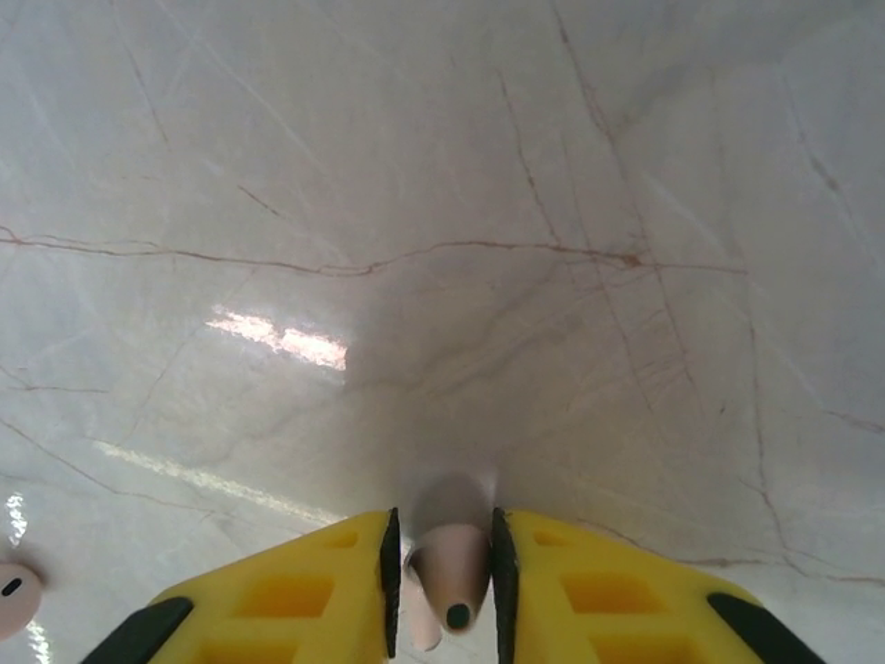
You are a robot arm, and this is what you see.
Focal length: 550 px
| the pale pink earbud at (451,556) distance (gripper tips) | 0.4 centimeters. |
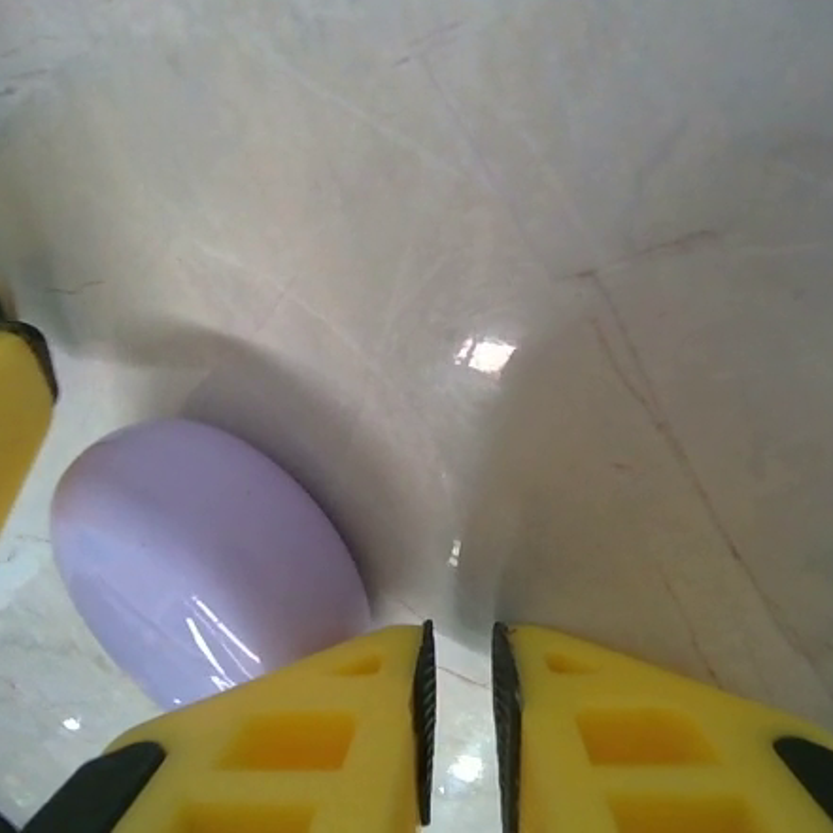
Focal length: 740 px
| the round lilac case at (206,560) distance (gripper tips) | 3.4 centimeters. |
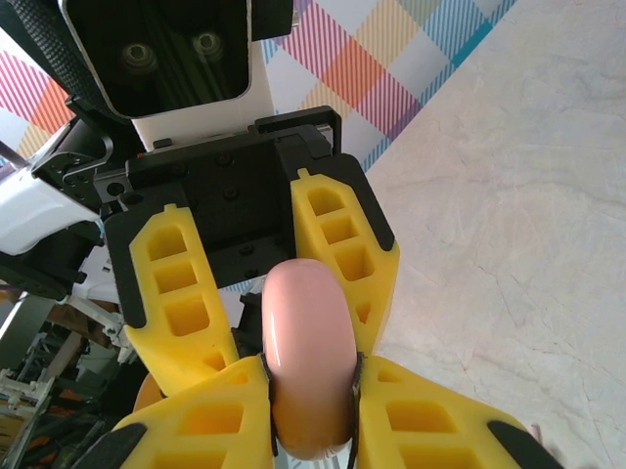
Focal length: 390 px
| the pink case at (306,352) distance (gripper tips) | 1.9 centimeters. |
